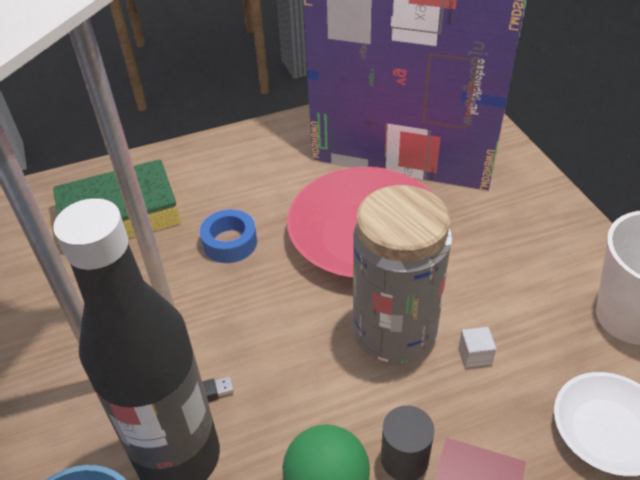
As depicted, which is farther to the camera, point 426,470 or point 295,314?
point 295,314

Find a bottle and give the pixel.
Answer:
(137, 351)

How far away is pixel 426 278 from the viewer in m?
0.46

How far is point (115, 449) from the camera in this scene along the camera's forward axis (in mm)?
490

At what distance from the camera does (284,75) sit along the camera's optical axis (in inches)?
87.12

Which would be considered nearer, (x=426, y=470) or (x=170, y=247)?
(x=426, y=470)

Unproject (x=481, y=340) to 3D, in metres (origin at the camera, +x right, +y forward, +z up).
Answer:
(0.122, 0.519, -0.076)

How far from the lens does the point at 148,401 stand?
380 mm

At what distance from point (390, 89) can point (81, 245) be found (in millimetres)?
376

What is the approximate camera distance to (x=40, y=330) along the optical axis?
0.56m

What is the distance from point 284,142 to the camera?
0.73 meters

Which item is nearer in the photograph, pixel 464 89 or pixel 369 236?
pixel 369 236

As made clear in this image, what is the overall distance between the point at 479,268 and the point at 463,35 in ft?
0.64

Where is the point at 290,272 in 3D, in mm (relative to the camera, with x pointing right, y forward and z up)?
(-26, 600, -28)

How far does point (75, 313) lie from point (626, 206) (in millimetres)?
1600

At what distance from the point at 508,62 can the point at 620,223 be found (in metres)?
0.16

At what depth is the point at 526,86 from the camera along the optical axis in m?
2.13

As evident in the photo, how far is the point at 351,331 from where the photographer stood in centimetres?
55.4
